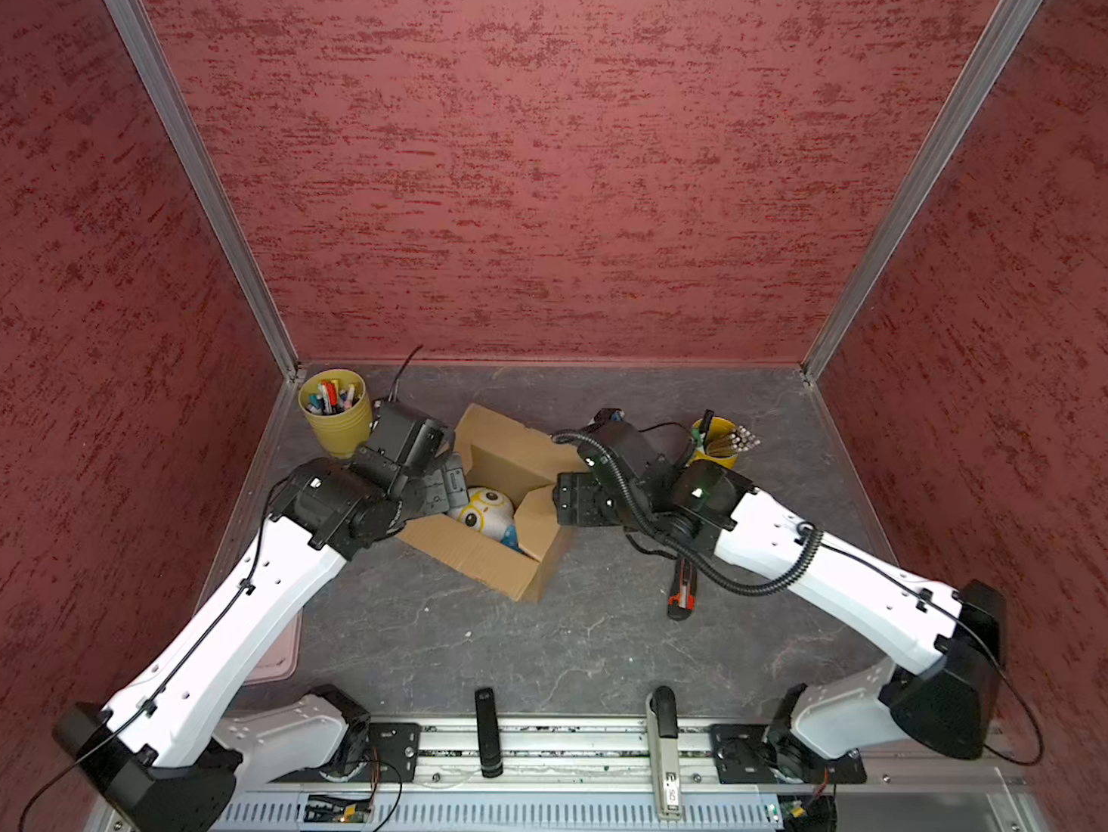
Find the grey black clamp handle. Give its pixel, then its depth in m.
(662, 717), 0.742 m
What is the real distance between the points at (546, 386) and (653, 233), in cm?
38.4
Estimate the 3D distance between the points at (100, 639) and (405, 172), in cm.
81.3
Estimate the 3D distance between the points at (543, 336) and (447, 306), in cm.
21.8
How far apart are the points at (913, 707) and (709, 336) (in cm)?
86.3
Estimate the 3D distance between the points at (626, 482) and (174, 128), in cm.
87.5
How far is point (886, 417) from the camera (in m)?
1.02
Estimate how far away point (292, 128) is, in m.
0.87
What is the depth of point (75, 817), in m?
0.69
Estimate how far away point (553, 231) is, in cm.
99.6
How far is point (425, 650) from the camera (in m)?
0.85
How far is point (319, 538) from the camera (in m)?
0.44
